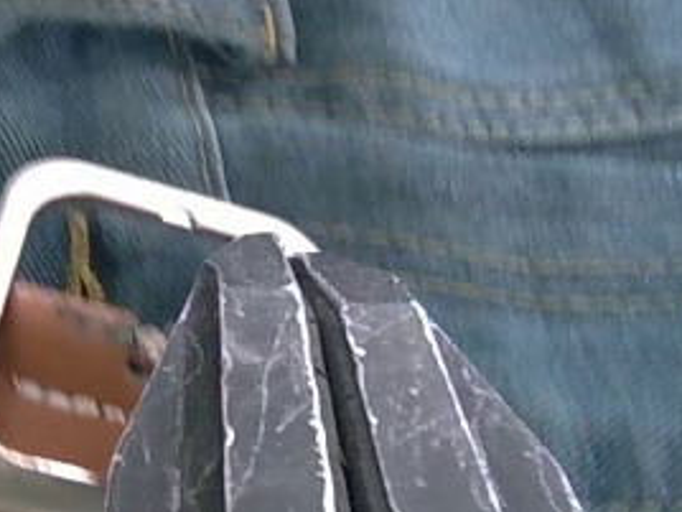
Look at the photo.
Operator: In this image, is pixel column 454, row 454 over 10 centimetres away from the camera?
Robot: no
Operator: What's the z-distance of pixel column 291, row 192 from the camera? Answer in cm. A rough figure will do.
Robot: around 13 centimetres
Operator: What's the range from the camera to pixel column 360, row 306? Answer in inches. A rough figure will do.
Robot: around 3 inches
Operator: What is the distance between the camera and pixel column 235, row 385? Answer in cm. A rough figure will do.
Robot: around 7 centimetres
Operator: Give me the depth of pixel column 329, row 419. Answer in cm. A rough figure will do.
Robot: around 7 centimetres
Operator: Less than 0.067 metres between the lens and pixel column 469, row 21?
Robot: no
